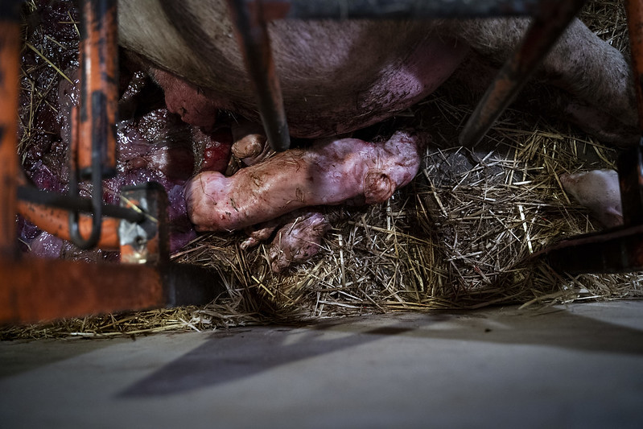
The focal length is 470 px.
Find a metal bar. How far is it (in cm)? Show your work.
Pixel: (76, 204)
Opposite edges: (18, 192), (143, 218)
Apparent size = sqrt((143 - 18)^2 + (218 - 192)^2) = 128 px
True size: about 13.0 cm
Distance from the camera = focal length * true size / apparent size = 470 * 13.0 / 128 = 47.7 cm
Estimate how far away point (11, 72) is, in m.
0.407
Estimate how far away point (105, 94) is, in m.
0.506
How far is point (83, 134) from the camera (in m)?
0.505
